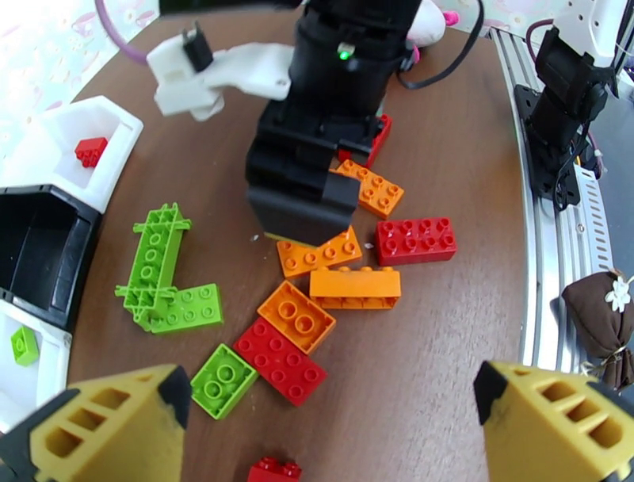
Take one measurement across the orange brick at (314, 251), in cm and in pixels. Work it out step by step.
Actual size ≈ 6.4 cm
Opposite edges: (281, 260), (357, 241)
Size in pixels = sqrt((357 - 281)^2 + (260 - 241)^2) = 78 px
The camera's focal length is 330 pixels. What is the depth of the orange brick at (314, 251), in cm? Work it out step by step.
Distance = focal length * actual size / size in pixels = 330 * 6.4 / 78 = 27.1 cm
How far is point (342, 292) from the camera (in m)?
0.228
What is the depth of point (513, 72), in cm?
41.9
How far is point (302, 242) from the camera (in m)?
0.211
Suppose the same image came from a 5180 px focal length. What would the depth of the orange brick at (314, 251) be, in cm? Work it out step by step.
Distance = focal length * actual size / size in pixels = 5180 * 6.4 / 78 = 425.0 cm
